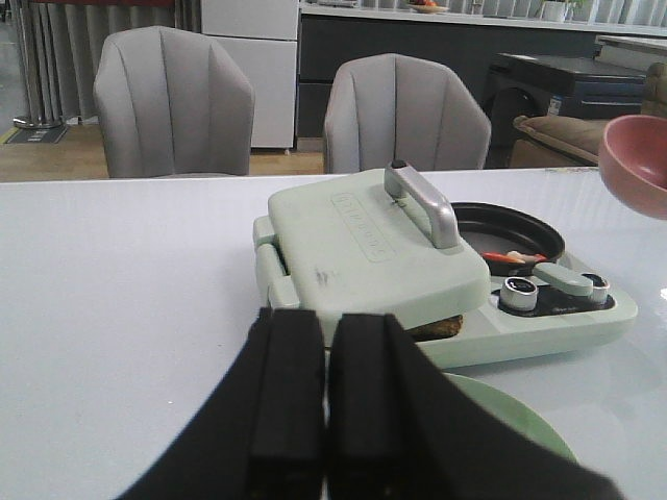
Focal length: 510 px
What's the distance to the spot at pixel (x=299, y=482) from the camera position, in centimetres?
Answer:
7.4
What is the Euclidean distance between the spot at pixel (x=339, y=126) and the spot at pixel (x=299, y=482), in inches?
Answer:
52.1
